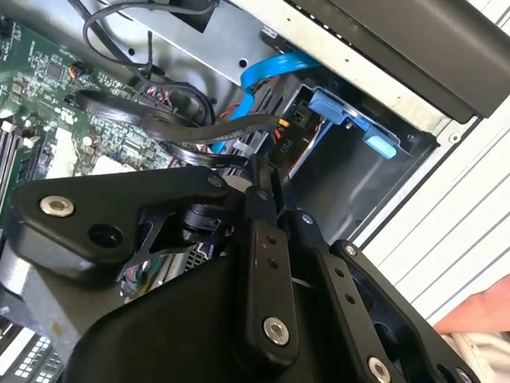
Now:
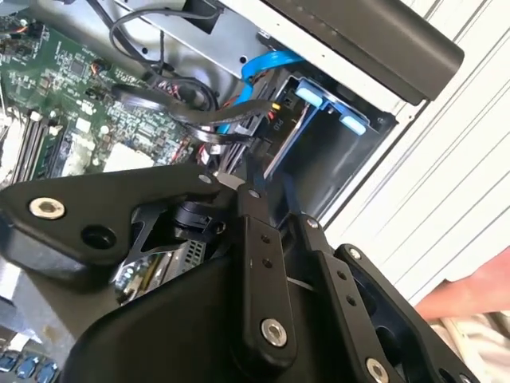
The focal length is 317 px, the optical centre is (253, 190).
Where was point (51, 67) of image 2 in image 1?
[24, 70]
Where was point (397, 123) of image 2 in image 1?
[438, 145]
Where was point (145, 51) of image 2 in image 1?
[132, 52]
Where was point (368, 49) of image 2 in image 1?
[406, 52]
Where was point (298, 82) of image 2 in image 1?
[312, 93]
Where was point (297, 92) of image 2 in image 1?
[311, 106]
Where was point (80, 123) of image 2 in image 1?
[59, 133]
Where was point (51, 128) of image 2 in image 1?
[25, 140]
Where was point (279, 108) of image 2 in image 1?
[287, 125]
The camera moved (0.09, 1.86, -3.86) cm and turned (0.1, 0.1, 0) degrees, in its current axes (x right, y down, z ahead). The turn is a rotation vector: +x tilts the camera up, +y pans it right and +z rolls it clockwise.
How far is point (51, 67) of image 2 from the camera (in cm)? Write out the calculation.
Same point in image 1: (24, 70)
Lens distortion: small
Corrected for the turn = (24, 70) rotated by (-0.1, -0.1, 0) degrees = (23, 70)
Parallax in x = 23 − 51 = -28 px
Pixels from centre = 23 − 253 = -230 px
Depth = (focal length × move right − pixels from centre × move ahead) / parallax = (317 × 0.09 − (-230) × (-3.86)) / (-28) = (28.53 − 887.8) / (-28) = -859.27 / (-28) = 30.7 cm
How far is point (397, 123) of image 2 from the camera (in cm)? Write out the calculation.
Same point in image 1: (438, 145)
Lens distortion: small
Corrected for the turn = (438, 145) rotated by (-0.1, -0.1, 0) degrees = (437, 146)
Parallax in x = 437 − 397 = 40 px
Pixels from centre = 437 − 253 = 184 px
Depth = (focal length × move right − pixels from centre × move ahead) / parallax = (317 × 0.09 − 184 × (-3.86)) / 40 = (28.53 − (-710.24)) / 40 = 738.77 / 40 = 18.5 cm
